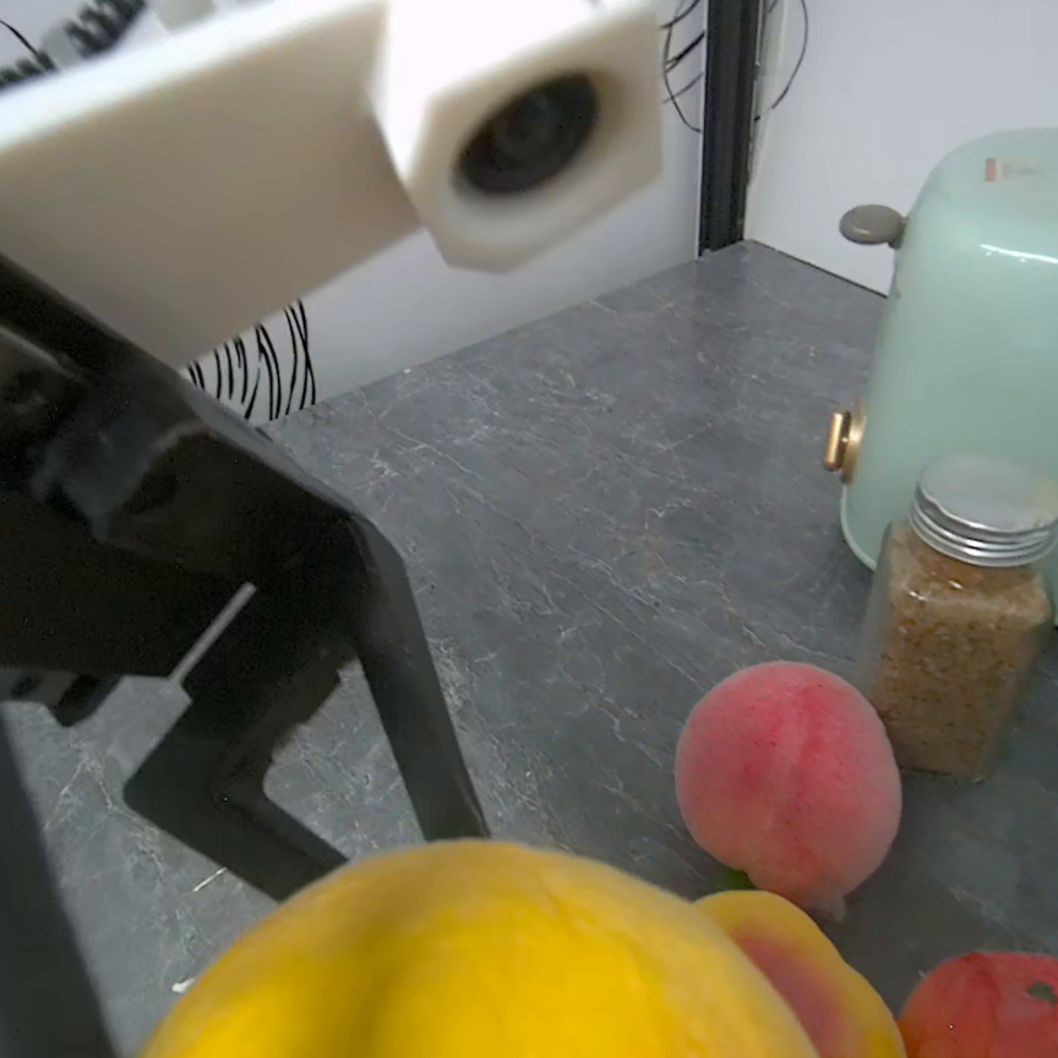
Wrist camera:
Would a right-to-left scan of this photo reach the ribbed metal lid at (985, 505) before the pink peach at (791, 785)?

yes

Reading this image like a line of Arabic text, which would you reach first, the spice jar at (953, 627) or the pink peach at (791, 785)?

the spice jar

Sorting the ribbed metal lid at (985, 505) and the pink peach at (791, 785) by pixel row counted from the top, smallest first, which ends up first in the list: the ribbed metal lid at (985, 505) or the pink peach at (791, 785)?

the ribbed metal lid

